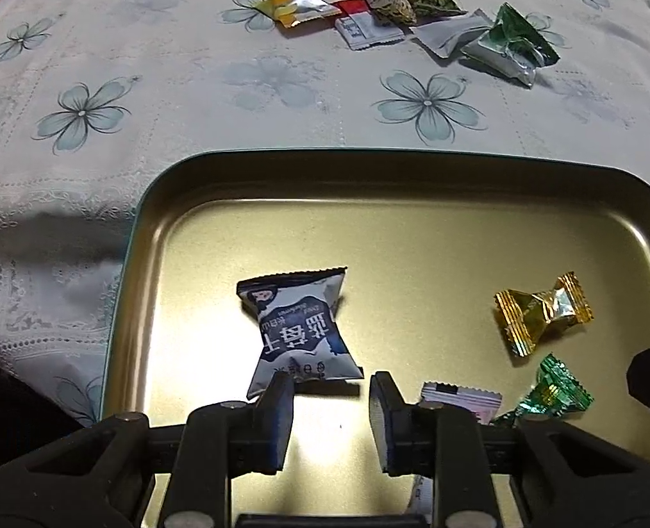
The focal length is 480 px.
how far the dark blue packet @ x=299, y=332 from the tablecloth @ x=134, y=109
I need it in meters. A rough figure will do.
0.22
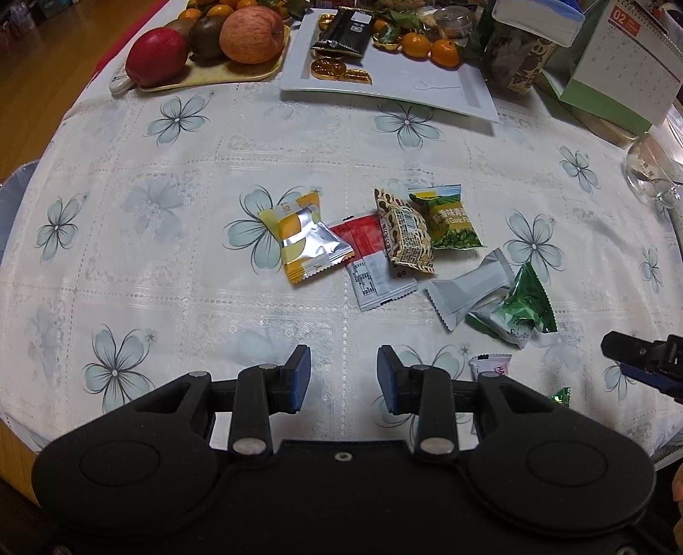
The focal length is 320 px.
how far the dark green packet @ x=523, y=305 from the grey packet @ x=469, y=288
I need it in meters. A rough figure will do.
0.05
